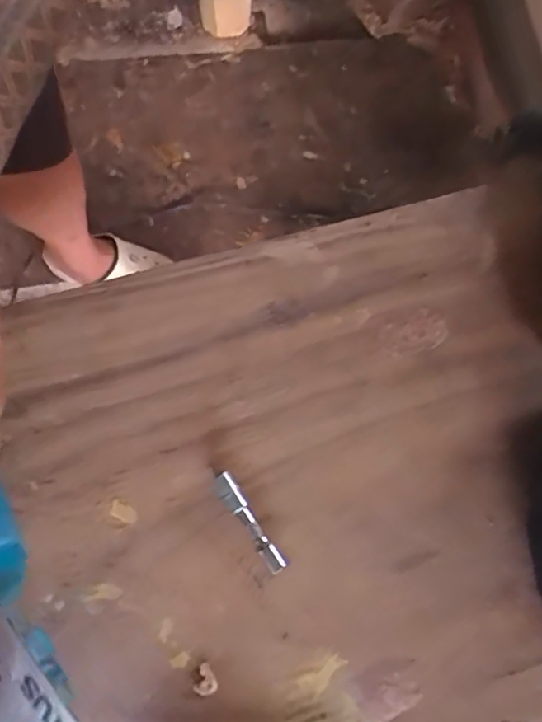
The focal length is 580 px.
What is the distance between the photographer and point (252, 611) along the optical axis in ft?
1.064

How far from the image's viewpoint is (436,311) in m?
0.364

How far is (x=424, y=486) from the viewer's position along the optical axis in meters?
0.350

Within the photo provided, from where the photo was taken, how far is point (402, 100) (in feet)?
3.591

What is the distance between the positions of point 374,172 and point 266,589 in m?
0.960

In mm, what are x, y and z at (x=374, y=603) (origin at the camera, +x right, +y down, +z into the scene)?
(58, 136, 331)

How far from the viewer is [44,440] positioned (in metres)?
0.331

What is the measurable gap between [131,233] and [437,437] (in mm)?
847

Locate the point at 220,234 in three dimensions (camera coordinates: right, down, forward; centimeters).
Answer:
(-9.4, -23.7, 107.7)

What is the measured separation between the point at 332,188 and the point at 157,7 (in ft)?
1.790

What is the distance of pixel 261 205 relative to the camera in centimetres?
108.8

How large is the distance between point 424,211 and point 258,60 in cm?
91.2

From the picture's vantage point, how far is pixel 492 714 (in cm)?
32.4

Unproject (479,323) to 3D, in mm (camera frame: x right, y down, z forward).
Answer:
(132, -24, 370)

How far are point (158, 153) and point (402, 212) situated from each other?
2.755 feet

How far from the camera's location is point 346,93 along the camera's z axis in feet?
4.009

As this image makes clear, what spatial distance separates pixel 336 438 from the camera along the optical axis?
35.3cm

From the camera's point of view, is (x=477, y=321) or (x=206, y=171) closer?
(x=477, y=321)

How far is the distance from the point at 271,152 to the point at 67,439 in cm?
89.5

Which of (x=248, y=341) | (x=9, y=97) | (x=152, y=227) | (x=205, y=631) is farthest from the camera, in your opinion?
(x=152, y=227)

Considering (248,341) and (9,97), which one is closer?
(9,97)

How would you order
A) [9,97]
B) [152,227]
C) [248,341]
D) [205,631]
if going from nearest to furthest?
[9,97] → [205,631] → [248,341] → [152,227]

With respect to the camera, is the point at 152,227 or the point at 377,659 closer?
the point at 377,659
